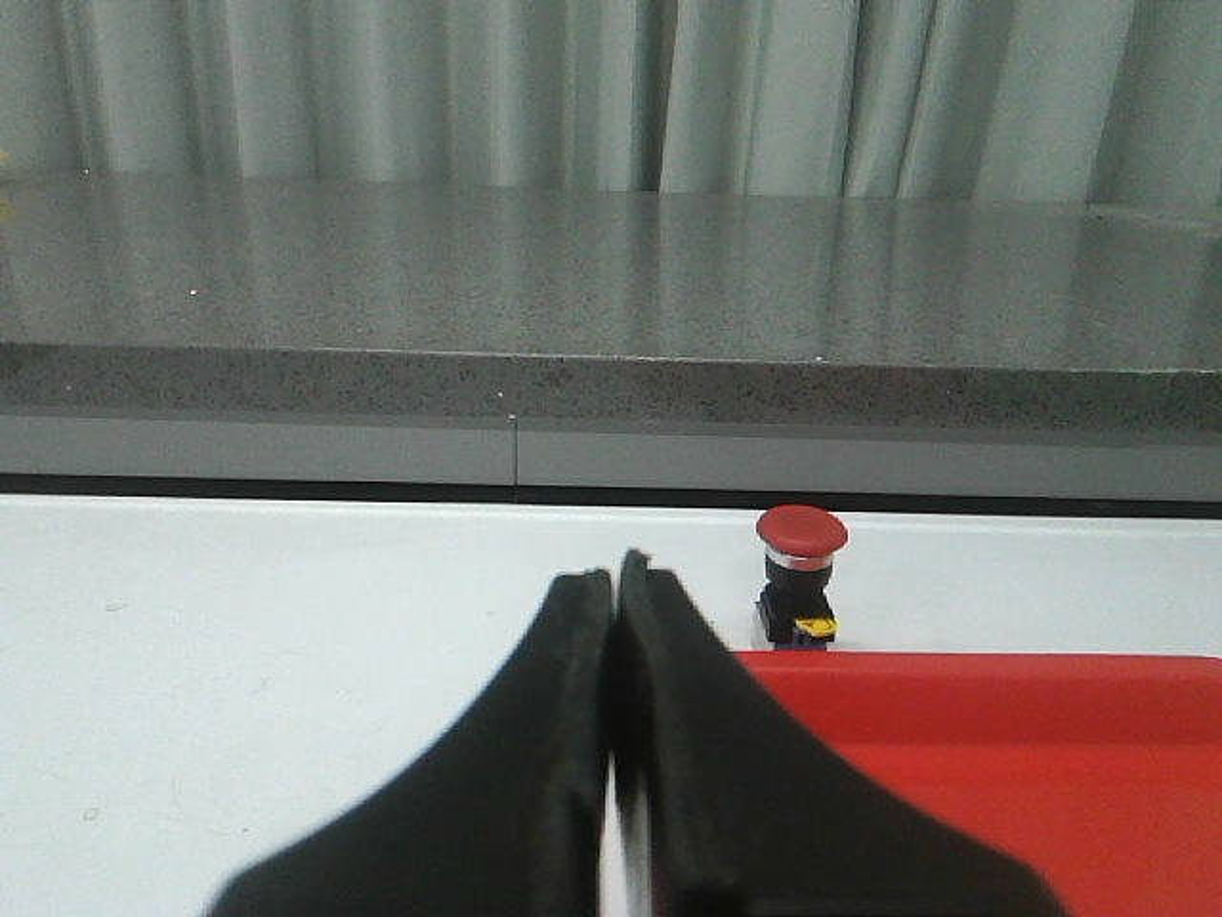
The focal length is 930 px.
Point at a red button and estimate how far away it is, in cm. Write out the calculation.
Pixel: (795, 530)
Opposite edges: (758, 531), (846, 531)
Size in pixels = 846 - 758 = 88 px
Physical size: about 3.7 cm
Distance = focal length * physical size / size in pixels = 930 * 3.7 / 88 = 39.1 cm
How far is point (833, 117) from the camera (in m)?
1.049
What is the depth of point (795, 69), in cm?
102.9
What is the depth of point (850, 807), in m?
0.068
